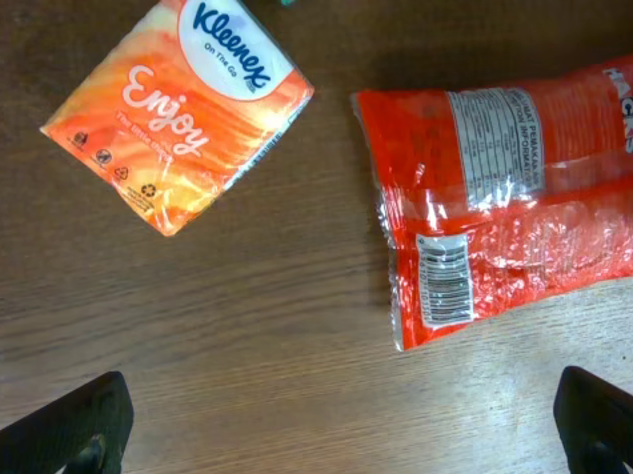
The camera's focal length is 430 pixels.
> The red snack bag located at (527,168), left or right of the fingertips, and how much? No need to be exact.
right 7 cm
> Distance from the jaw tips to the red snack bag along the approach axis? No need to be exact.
9 cm
